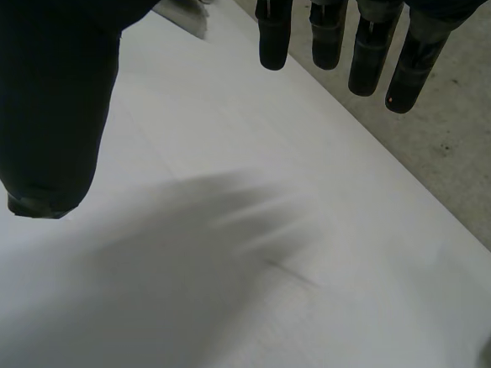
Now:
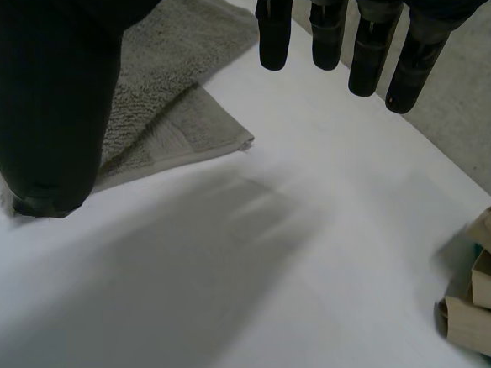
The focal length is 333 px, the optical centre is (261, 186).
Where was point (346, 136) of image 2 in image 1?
[373, 207]
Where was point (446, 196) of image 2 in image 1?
[477, 280]
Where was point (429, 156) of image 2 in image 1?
[453, 231]
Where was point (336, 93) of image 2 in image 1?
[360, 158]
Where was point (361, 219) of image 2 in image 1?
[397, 313]
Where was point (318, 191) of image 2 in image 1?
[349, 277]
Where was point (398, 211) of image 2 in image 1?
[433, 301]
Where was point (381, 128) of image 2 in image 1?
[405, 198]
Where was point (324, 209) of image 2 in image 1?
[357, 300]
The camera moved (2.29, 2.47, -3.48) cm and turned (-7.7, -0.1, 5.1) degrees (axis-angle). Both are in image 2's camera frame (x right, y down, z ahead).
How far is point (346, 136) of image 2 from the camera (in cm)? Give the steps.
Match in image 1: (373, 207)
Lens distortion: small
With the camera's turn undone = (373, 207) rotated by (7.7, 0.1, -5.1) degrees = (373, 152)
Parallax in x = 373 - 346 = 27 px
Pixels from centre = 373 - 261 = 112 px
Depth = (focal length * move right - pixels from centre * move ahead) / parallax = (333 * 2.29 - 112 * (-3.48)) / 27 = (762.57 - (-389.76)) / 27 = 1152.33 / 27 = 42.7 cm
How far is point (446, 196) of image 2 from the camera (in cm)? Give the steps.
Match in image 1: (477, 280)
Lens distortion: small
With the camera's turn undone = (477, 280) rotated by (7.7, 0.1, -5.1) degrees = (478, 214)
Parallax in x = 478 - 446 = 32 px
Pixels from centre = 478 - 261 = 217 px
Depth = (focal length * move right - pixels from centre * move ahead) / parallax = (333 * 2.29 - 217 * (-3.48)) / 32 = (762.57 - (-755.16)) / 32 = 1517.73 / 32 = 47.4 cm
